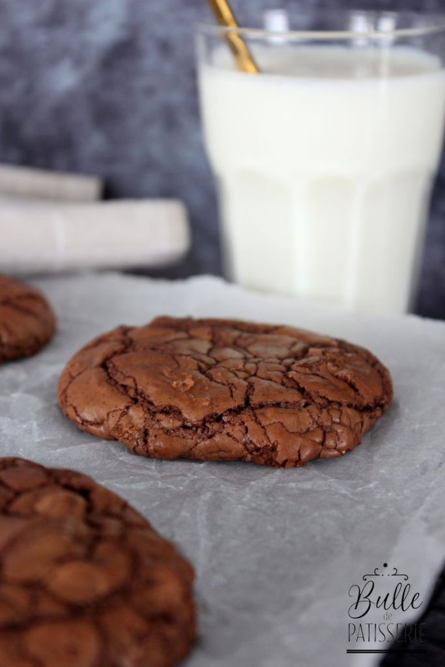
Input: What's the depth to the round brownie cookie at column 224, row 392?
Output: Approximately 12 inches.
Input: How long is the round brownie cookie at column 224, row 392 please?
Output: around 3 inches
